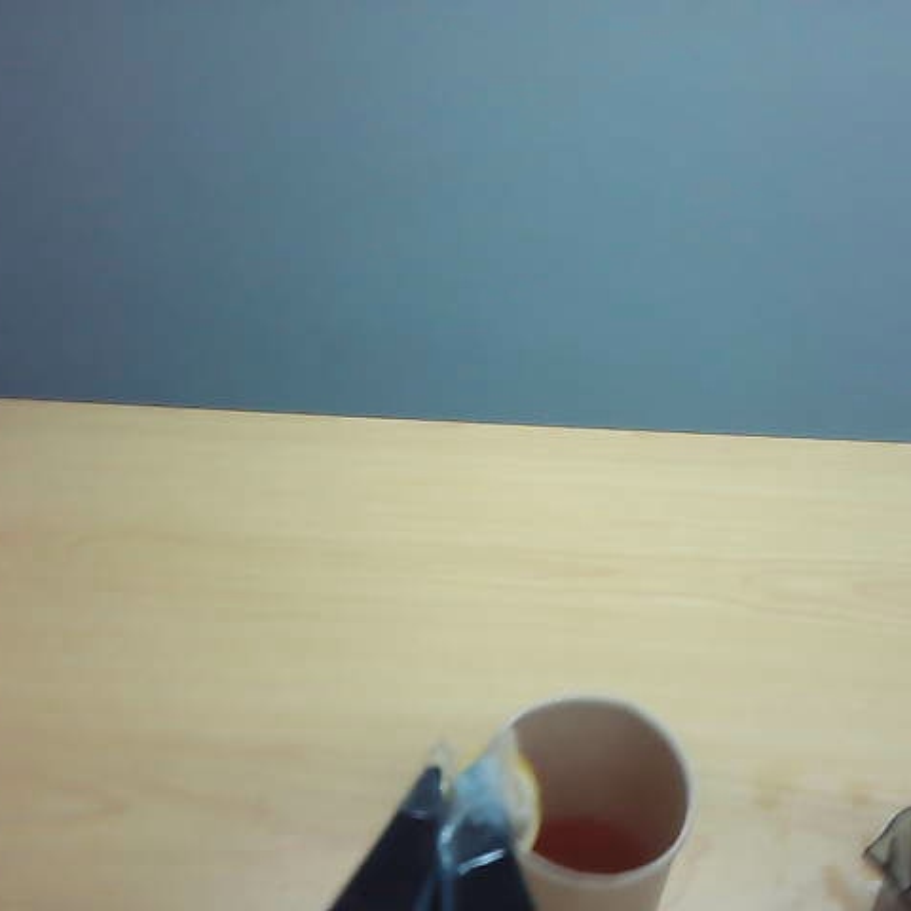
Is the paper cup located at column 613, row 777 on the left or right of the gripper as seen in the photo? right
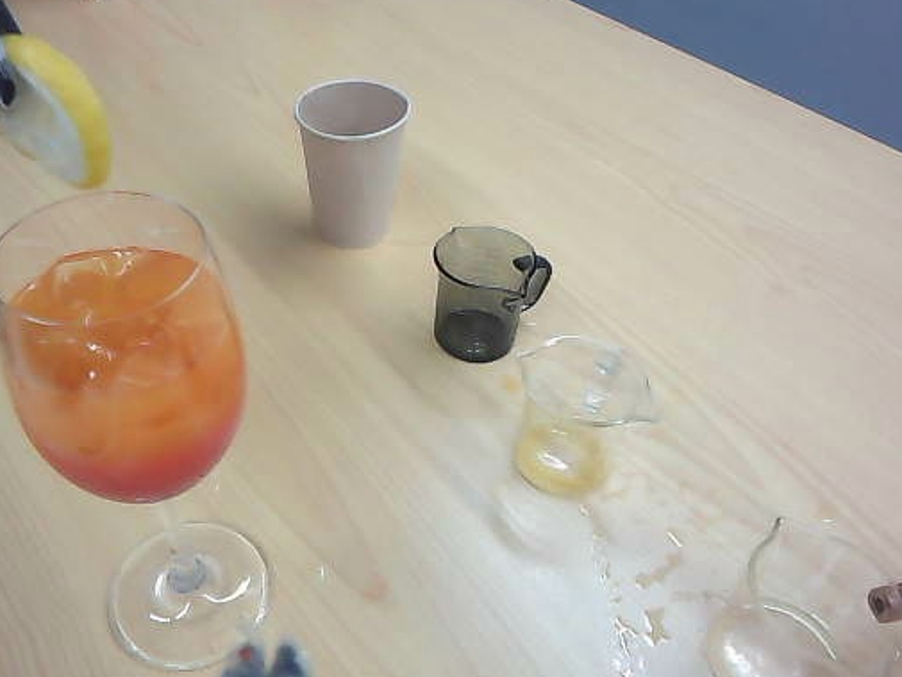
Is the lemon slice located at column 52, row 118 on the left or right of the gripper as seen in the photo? left
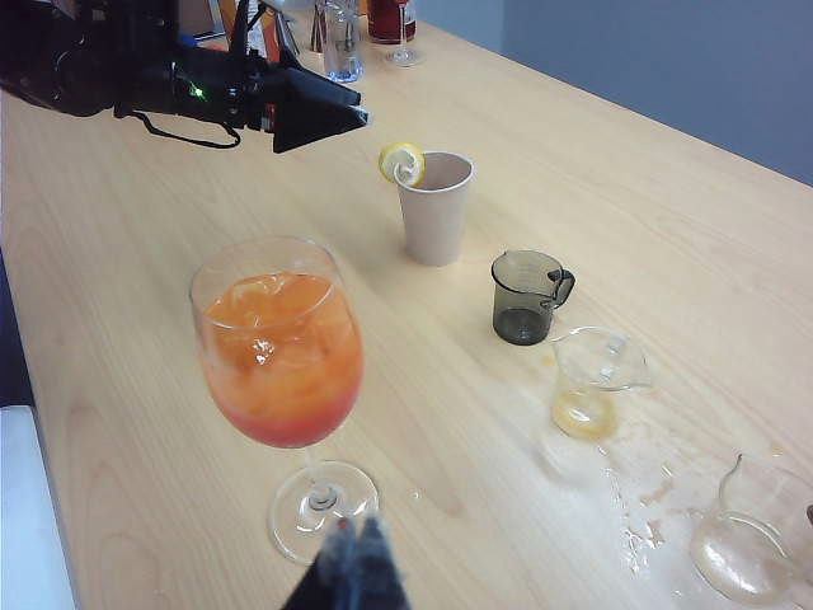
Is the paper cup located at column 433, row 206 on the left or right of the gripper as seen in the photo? right
